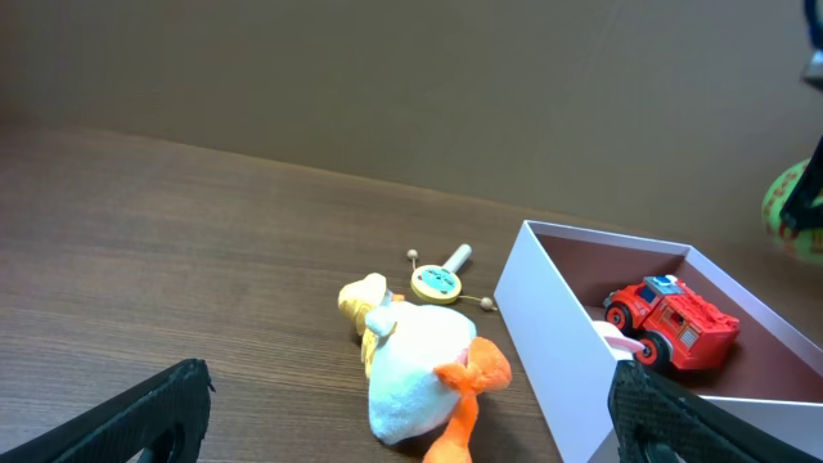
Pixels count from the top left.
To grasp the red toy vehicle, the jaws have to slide right.
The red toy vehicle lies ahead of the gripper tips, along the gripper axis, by 20.7 cm.
